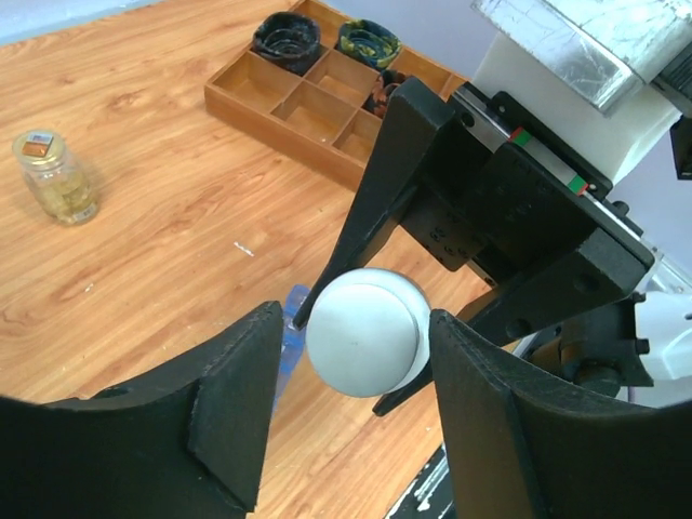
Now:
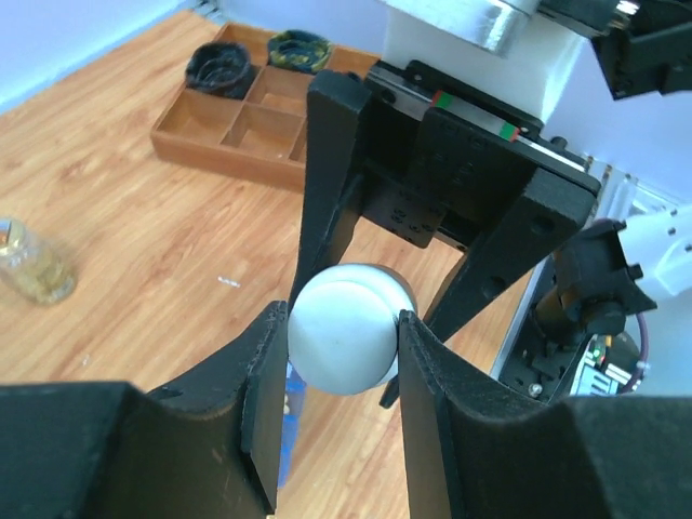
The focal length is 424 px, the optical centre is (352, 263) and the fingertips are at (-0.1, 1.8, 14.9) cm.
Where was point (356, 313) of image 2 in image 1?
[380, 318]
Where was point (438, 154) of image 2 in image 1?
[500, 187]
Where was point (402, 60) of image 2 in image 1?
[491, 87]
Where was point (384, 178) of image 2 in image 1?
[435, 195]
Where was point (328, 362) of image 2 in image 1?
[344, 360]
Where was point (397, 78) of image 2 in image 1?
[481, 104]
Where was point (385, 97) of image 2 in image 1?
[464, 120]
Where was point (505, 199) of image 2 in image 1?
[554, 248]
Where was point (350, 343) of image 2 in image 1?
[370, 345]
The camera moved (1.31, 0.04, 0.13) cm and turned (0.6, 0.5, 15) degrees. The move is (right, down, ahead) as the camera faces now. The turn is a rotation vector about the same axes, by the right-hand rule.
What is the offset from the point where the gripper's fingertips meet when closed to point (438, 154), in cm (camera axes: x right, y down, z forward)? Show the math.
In image 1: (500, 187)
Lens distortion: small
Without the rotation = (500, 187) rotated by (-0.6, -0.5, -15) degrees = (472, 157)
Shift in x = 472 − 438 = 34 px
Pixels from centre = 472 − 352 = 120 px
Depth = (focal length × move right − pixels from centre × move ahead) ÷ shift = (424 × 1.31 − 120 × 0.13) ÷ 34 = (555.44 − 15.6) ÷ 34 = 539.84 ÷ 34 = 15.9 cm
Right of the camera = (x − centre x) × depth ÷ focal length = (438 − 352) × 15.9 ÷ 424 = 3.2 cm
Down from the camera = (y − centre y) × depth ÷ focal length = (154 − 263) × 15.9 ÷ 424 = -4.1 cm
From the fingertips = (right, down, depth) − fingertips = (3.2, -4.1, 15.9) − (-0.1, 1.8, 14.9) = (3.3, -5.9, 1.0) cm
Would closing now pinch that exact spot? no
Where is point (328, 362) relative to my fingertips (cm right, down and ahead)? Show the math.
In image 1: (344, 360)
Lens distortion: small
Without the rotation = (344, 360) rotated by (-0.6, -0.5, -15) degrees = (366, 364)
Shift in x = 366 − 328 = 38 px
Pixels from centre = 366 − 352 = 14 px
Depth = (focal length × move right − pixels from centre × move ahead) ÷ shift = (424 × 1.31 − 14 × 0.13) ÷ 38 = (555.44 − 1.82) ÷ 38 = 553.62 ÷ 38 = 14.6 cm
Right of the camera = (x − centre x) × depth ÷ focal length = (328 − 352) × 14.6 ÷ 424 = -0.8 cm
Down from the camera = (y − centre y) × depth ÷ focal length = (362 − 263) × 14.6 ÷ 424 = 3.4 cm
From the fingertips = (right, down, depth) − fingertips = (-0.8, 3.4, 14.6) − (-0.1, 1.8, 14.9) = (-0.7, 1.6, -0.3) cm
Would closing now pinch that exact spot? yes
